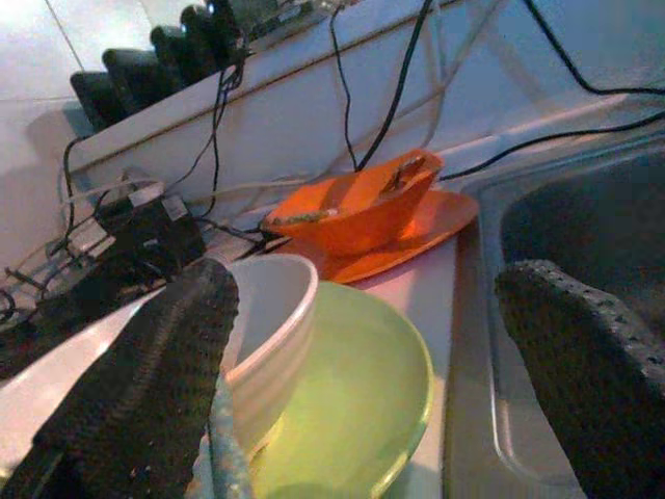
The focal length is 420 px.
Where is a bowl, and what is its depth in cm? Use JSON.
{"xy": [349, 213], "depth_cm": 33.6}
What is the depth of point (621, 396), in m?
0.061
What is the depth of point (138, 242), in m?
0.600
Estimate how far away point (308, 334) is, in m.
0.175
